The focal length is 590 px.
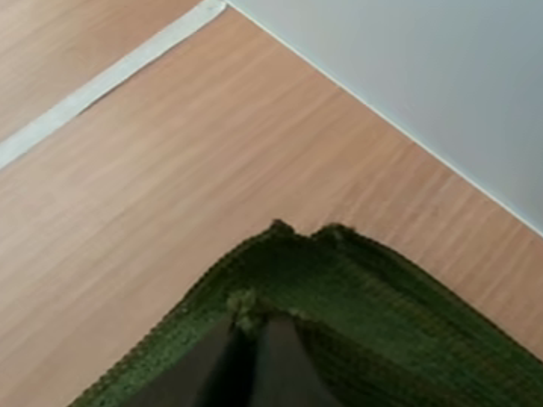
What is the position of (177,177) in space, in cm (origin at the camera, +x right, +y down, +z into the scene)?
(-3.3, -0.9, 21.3)

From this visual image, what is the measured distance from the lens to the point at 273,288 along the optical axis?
0.567ft

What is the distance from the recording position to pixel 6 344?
192 millimetres

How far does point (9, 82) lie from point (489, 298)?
20.8 centimetres

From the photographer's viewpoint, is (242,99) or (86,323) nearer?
(86,323)

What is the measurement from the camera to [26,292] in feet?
0.658

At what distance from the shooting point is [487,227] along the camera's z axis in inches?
7.15

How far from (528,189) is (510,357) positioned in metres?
0.050

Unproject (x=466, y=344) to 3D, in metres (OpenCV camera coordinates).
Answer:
(0.052, 0.038, 0.154)

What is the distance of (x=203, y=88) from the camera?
233 mm

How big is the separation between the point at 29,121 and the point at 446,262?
0.170 m

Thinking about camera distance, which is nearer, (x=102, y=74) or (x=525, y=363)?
(x=525, y=363)

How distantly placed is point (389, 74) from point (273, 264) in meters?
0.073

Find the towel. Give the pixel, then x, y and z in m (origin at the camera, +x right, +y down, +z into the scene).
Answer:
(439,388), at (0.043, 0.047, 0.149)

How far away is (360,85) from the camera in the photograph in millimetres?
211

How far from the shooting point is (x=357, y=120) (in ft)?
0.693

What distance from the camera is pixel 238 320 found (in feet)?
0.363

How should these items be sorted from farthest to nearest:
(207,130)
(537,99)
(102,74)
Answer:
(102,74)
(207,130)
(537,99)
